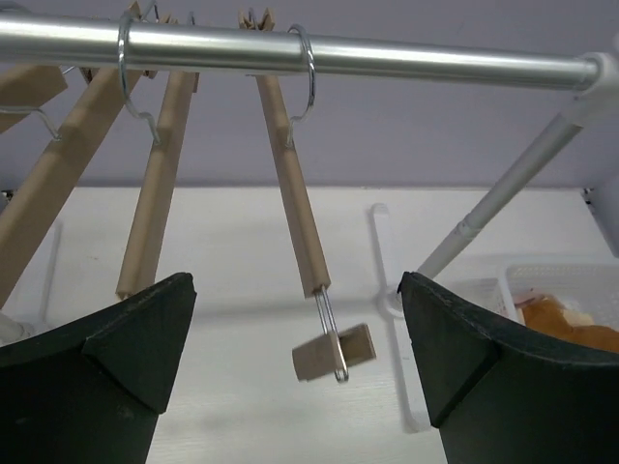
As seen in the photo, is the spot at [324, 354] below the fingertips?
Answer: Yes.
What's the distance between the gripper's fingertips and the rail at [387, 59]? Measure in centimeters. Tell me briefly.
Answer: My estimate: 12.3 cm.
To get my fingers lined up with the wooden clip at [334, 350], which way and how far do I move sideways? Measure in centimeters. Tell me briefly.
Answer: 1.7 cm right or so.
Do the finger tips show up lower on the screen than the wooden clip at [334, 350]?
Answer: No.
